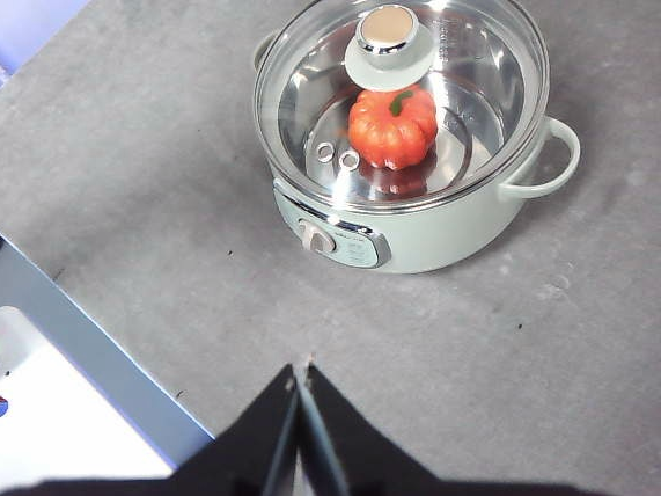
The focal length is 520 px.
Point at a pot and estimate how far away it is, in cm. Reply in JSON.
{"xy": [431, 236], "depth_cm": 42.3}
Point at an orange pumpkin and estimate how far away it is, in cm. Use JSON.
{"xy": [393, 124], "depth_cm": 46.0}
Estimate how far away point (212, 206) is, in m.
0.600
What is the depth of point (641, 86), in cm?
53.4
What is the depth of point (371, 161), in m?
0.489
